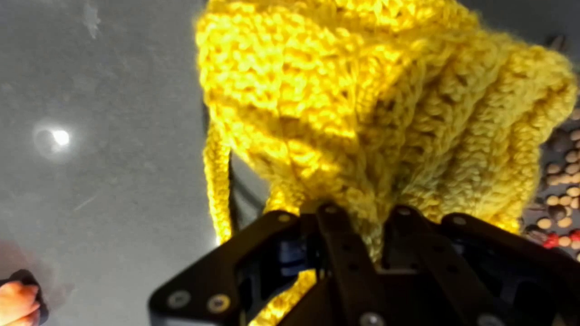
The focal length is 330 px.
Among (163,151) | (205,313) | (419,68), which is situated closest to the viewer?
(205,313)

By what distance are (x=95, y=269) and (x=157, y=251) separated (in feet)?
0.186

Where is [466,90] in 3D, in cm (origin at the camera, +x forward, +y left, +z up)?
(12.3, -6.5, 2.7)

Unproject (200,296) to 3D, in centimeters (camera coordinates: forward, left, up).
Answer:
(8.4, 2.3, -3.4)

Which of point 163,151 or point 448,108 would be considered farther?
point 163,151

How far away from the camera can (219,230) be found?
7.74 inches

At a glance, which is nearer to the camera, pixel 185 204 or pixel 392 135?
pixel 392 135

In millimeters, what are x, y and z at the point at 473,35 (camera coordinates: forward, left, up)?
(122, -67, 47)

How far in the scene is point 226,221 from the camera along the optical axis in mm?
195

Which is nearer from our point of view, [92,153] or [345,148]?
[345,148]

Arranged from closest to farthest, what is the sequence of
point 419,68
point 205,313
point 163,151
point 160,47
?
point 205,313 → point 419,68 → point 160,47 → point 163,151

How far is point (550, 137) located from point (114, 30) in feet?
0.705

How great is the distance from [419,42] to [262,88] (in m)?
0.060

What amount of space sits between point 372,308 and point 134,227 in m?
0.189

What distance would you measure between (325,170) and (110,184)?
0.149 m

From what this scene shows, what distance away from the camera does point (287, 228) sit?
0.374 ft

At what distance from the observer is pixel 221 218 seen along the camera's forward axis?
7.60 inches

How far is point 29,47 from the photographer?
181mm

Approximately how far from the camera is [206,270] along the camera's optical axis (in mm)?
93

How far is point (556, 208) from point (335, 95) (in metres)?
0.122

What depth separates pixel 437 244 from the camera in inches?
3.91

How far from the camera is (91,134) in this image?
0.196 m

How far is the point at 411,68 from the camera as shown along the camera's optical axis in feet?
0.399
